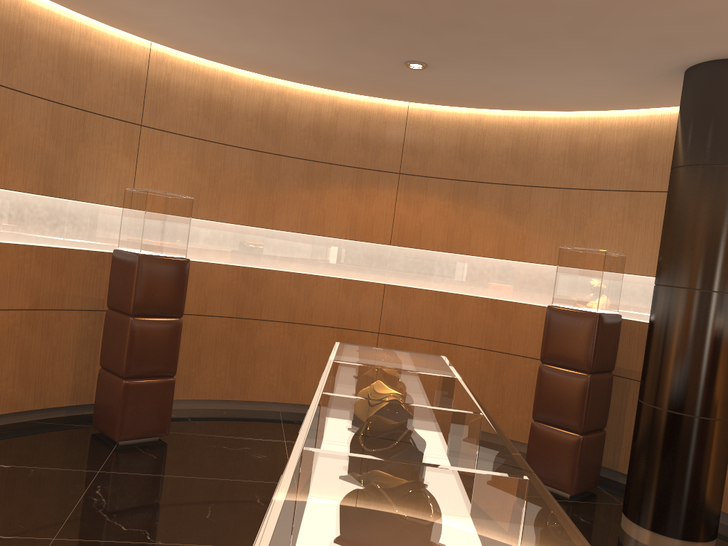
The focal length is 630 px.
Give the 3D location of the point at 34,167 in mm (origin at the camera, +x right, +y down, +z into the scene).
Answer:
(-2575, -825, 4928)

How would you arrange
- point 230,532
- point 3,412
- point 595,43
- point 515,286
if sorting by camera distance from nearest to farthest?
point 230,532 < point 595,43 < point 3,412 < point 515,286

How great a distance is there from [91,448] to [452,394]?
347 cm

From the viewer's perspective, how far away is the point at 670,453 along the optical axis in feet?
13.9

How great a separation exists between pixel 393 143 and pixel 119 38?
2.72 metres

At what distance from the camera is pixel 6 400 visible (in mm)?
4965

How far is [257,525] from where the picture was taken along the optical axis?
3.82m

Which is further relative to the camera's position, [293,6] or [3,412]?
[3,412]

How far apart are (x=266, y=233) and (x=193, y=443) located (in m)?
2.17

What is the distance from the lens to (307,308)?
6472 mm

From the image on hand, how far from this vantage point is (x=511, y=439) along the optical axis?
619 centimetres

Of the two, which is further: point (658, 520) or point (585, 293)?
point (585, 293)

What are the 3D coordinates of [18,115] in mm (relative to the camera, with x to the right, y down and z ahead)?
(-2613, -1190, 4764)

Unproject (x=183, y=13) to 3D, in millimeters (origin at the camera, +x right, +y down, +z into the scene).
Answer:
(-1330, -1918, 4654)

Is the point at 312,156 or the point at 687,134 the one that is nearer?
the point at 687,134

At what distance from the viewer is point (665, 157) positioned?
5.50 meters

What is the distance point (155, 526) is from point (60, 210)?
2794 millimetres

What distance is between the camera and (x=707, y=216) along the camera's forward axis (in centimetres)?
419

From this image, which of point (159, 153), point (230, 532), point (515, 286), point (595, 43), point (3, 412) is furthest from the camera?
point (515, 286)

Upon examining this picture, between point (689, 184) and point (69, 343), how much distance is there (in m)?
4.97

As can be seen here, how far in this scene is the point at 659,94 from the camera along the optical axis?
5.11 m

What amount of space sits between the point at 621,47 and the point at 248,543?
12.8 feet

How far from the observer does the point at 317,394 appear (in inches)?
83.0
